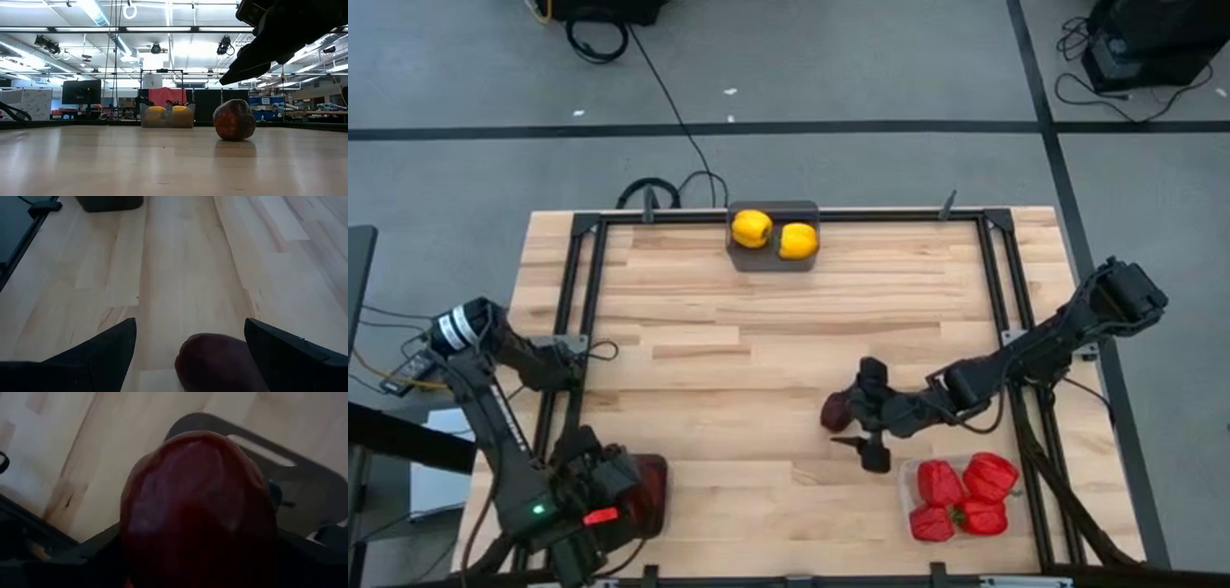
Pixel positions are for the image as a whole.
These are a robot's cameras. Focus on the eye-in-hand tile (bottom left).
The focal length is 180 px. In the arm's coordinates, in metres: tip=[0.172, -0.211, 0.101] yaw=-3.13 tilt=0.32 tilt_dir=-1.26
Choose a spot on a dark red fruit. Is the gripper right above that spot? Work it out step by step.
Dark red fruit: pixel (198, 509)
Where the gripper would land: (191, 522)
Error right in the image ≈ 0.003 m
Error up in the image ≈ 0.014 m
Image right, in the arm's axes = (cos(yaw), sin(yaw)) = (cos(-3.13), sin(-3.13)) = (-1.000, -0.012)
Image up, in the arm's axes = (-sin(yaw), cos(yaw)) = (0.012, -1.000)
Move = error right × image right + error up × image up = 0.003 × (-1.000, -0.012) + 0.014 × (0.012, -1.000) = (-0.003, -0.014) m
Target = tip + move = (0.172, -0.211) + (-0.003, -0.014) = (0.169, -0.225) m
Distance to move = √((-0.003)² + (-0.014)²) = 0.014 m
Lined up (within 0.02 m)? 0.014 < 0.02, so yes
